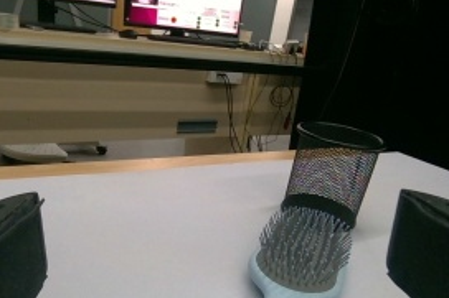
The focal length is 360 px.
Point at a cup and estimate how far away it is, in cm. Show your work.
Pixel: (339, 149)
Opposite edges: (294, 161), (368, 182)
Span in pixels = √((368 - 294)² + (182 - 161)²) = 77 px
Physical span ≈ 7.6 cm
Distance = focal length × physical span / span in pixels = 360 × 7.6 / 77 = 35.5 cm
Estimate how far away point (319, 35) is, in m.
1.497
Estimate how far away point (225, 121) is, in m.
1.759
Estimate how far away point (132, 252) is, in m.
0.308
